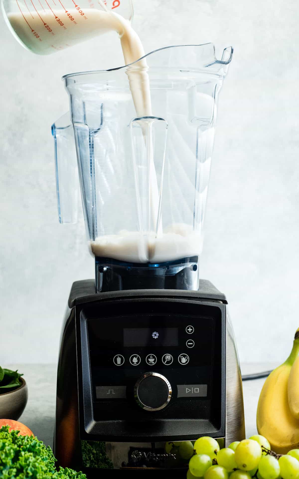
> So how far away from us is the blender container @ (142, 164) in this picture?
around 0.753 m
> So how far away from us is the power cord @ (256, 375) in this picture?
around 1.023 m
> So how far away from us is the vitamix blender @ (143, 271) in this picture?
around 0.739 m
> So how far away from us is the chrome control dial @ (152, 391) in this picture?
around 0.687 m
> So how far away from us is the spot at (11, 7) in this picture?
around 0.713 m
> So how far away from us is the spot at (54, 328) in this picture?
around 1.089 m
